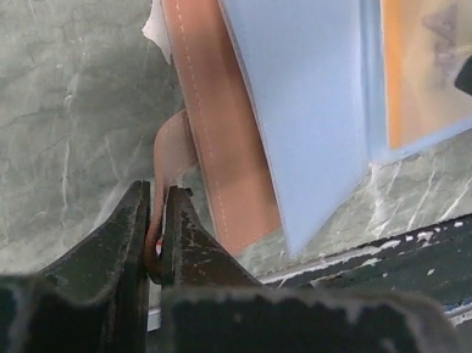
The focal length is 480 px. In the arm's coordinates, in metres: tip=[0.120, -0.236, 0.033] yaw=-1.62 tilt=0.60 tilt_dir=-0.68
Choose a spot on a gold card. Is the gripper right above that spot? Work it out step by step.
Gold card: at (440, 29)
Going straight down, the gripper lands at: (167, 176)
Gap right in the picture ≈ 0.105 m
Gap up in the picture ≈ 0.044 m
Picture right, in the arm's axes = (cos(yaw), sin(yaw)) = (cos(-1.62), sin(-1.62)) = (-0.049, -0.999)
Picture up, in the arm's axes = (-sin(yaw), cos(yaw)) = (0.999, -0.049)
Move = gap right × picture right + gap up × picture up = 0.105 × (-0.049, -0.999) + 0.044 × (0.999, -0.049) = (0.039, -0.107) m
Target = tip + move = (0.120, -0.236) + (0.039, -0.107) = (0.159, -0.343) m
Length of the move = √(0.039² + (-0.107)²) = 0.114 m
Lined up (within 0.02 m)? 0.114 ≥ 0.02, so no
